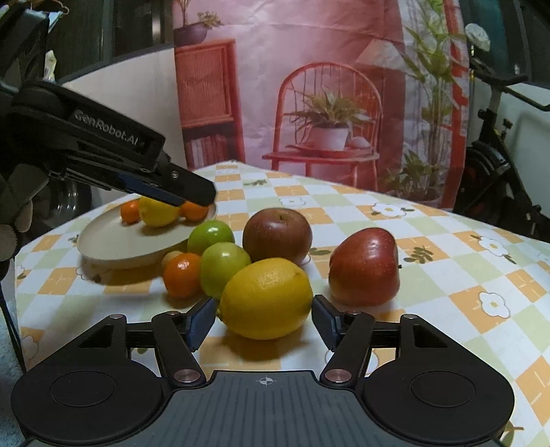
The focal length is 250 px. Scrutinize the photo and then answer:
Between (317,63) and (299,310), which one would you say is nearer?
(299,310)

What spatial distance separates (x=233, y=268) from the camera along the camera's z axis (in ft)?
0.644

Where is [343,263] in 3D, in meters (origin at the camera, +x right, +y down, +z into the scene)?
(0.058, 0.017, 0.178)

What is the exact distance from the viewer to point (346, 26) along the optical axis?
0.644 meters

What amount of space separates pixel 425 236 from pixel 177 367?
0.334 metres

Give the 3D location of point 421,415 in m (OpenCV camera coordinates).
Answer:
(0.034, 0.037, 0.037)

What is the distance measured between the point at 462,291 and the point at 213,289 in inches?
9.31

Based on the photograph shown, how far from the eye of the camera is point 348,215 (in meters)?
0.352

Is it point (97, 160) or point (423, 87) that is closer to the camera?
point (97, 160)

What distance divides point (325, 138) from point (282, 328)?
2.858ft

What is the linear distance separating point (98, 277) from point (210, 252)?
154 millimetres

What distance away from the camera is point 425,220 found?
0.329 m

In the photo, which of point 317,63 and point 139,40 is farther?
point 139,40

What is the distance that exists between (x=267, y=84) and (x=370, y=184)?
557 millimetres

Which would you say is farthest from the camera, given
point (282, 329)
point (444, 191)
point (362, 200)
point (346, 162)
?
point (444, 191)

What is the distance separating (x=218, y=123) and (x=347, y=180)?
20.78 inches

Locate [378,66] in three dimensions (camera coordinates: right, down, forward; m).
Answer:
(0.431, -0.646, 0.723)

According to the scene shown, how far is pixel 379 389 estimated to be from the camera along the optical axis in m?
0.049

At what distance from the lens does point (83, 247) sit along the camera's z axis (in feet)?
0.881

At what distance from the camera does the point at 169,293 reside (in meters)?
0.212

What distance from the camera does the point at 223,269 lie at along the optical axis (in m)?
0.195

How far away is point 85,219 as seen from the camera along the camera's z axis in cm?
40.2

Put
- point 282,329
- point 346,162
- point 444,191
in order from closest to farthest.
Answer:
point 282,329 < point 346,162 < point 444,191
